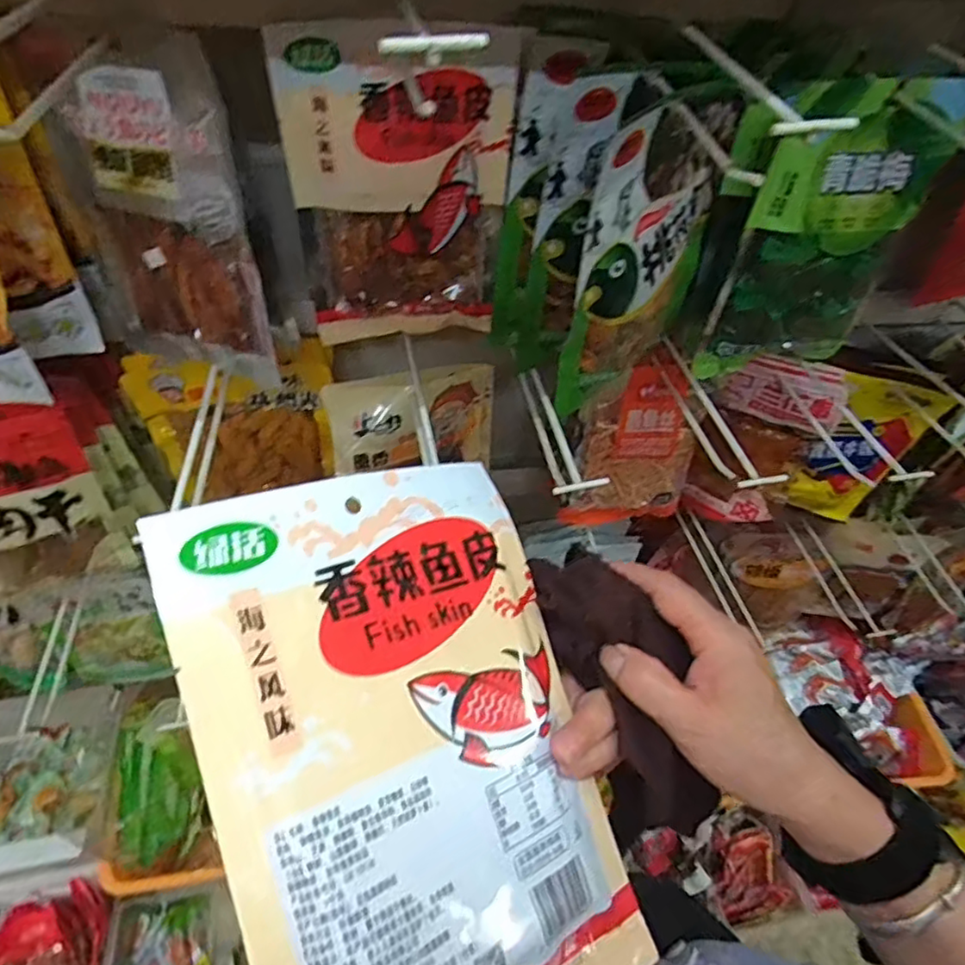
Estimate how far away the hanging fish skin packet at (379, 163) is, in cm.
50.6
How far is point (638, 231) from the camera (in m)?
0.475
